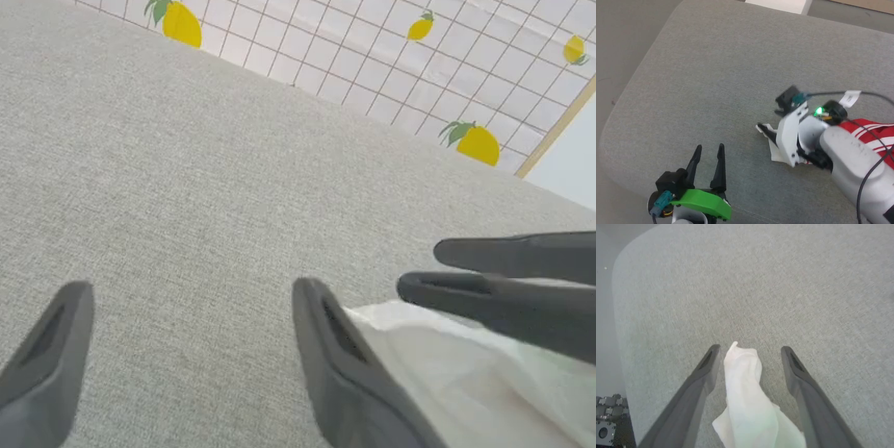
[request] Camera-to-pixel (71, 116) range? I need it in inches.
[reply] 11.2
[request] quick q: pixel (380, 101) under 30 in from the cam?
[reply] nope
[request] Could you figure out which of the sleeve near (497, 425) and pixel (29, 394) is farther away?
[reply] sleeve near (497, 425)
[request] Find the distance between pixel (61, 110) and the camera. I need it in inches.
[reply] 11.2
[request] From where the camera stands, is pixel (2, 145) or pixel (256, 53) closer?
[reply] pixel (2, 145)
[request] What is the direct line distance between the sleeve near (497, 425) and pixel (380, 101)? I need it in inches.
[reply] 33.3
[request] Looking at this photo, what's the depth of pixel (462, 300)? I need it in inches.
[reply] 6.5
